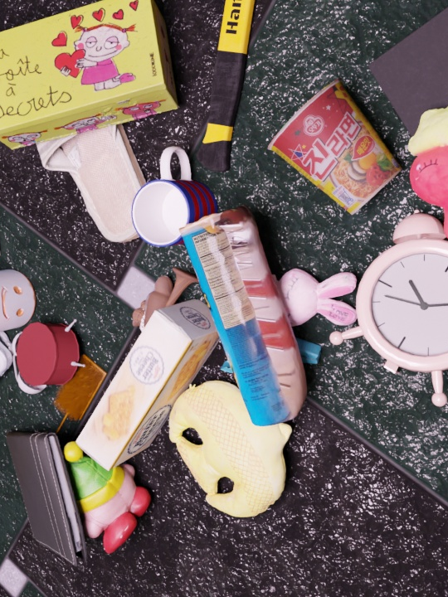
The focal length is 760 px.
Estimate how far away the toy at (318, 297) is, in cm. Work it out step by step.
Endpoints: (279, 285), (356, 285)
Real size ≈ 8.5 cm
Apparent size = 356 - 279 = 77 px
Distance = focal length · real size / apparent size = 760 · 8.5 / 77 = 83.9 cm
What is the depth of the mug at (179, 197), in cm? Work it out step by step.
Endpoints: (141, 238), (204, 184)
Real size ≈ 9.6 cm
Apparent size = √((204 - 141)² + (238 - 184)²) = 83 px
Distance = focal length · real size / apparent size = 760 · 9.6 / 83 = 87.9 cm
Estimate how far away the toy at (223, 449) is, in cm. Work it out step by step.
Endpoints: (230, 382), (231, 516)
Real size ≈ 15.7 cm
Apparent size = √((231 - 230)² + (516 - 382)²) = 134 px
Distance = focal length · real size / apparent size = 760 · 15.7 / 134 = 89.0 cm
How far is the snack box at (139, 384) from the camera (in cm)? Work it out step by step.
Endpoints: (202, 301), (98, 463)
Real size ≈ 23.1 cm
Apparent size = √((202 - 98)² + (463 - 301)²) = 193 px
Distance = focal length · real size / apparent size = 760 · 23.1 / 193 = 91.0 cm
